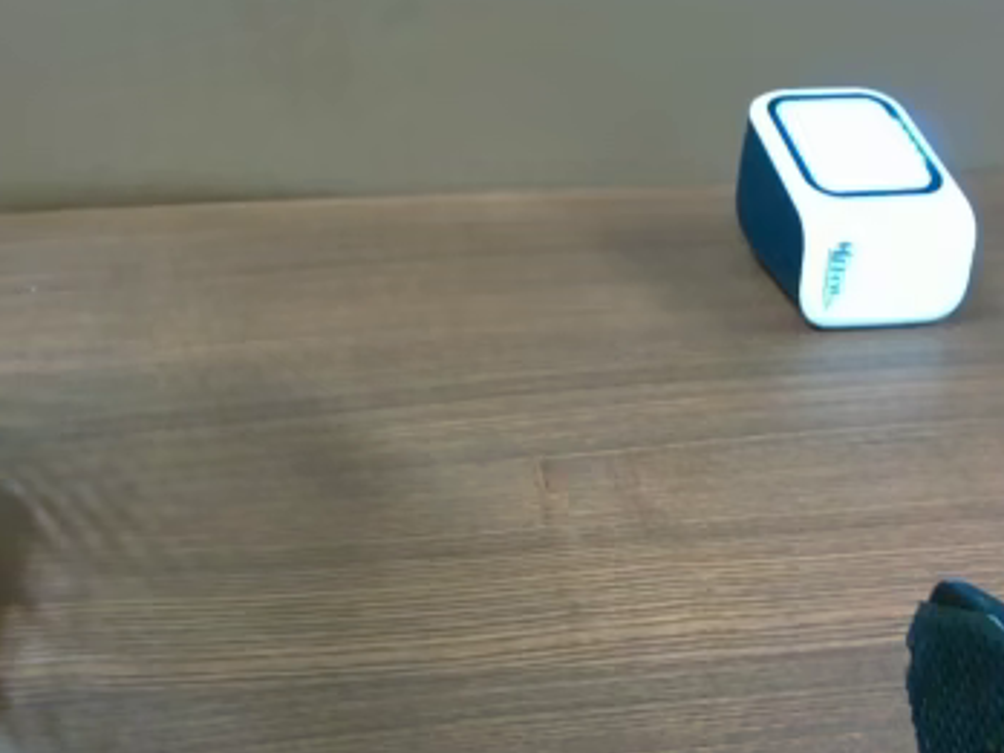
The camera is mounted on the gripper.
estimated width of the small white box: 121 mm
depth to the small white box: 450 mm
